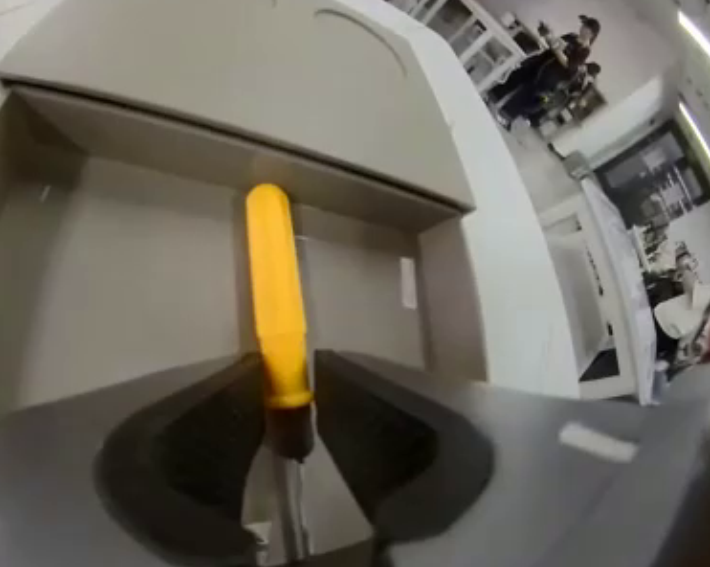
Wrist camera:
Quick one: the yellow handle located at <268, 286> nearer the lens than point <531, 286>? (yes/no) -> Yes.
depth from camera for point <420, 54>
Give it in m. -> Around 0.354 m.
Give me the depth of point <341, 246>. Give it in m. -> Around 0.156 m.
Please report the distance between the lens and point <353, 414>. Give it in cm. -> Around 9.1 cm.
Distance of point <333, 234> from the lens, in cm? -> Around 15.4 cm.
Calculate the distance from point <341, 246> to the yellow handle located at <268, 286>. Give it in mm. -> Around 56 mm.
